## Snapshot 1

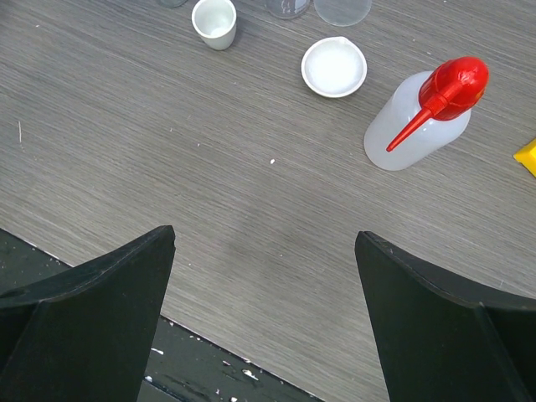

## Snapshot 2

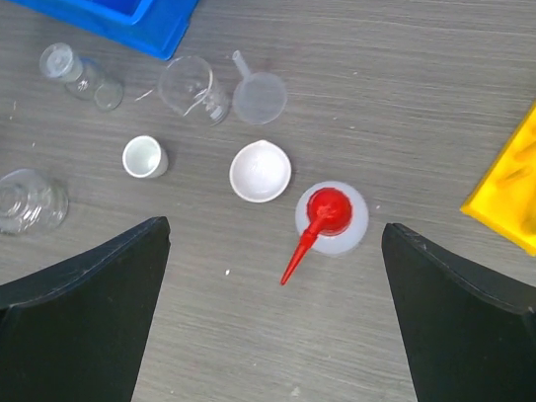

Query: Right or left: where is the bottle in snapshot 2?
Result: Left.
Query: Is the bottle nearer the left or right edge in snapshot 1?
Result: Right.
